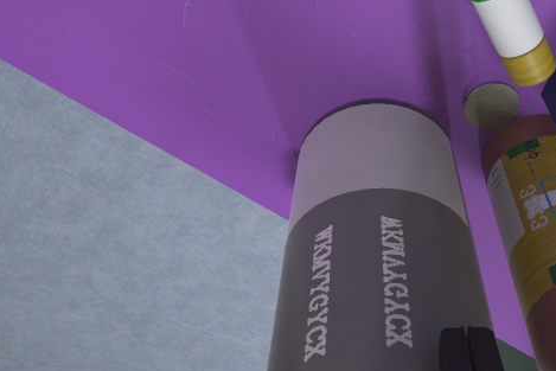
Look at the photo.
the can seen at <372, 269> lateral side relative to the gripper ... left
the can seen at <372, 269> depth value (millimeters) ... 145
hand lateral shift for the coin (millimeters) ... right by 29
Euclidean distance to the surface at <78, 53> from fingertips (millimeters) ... 169
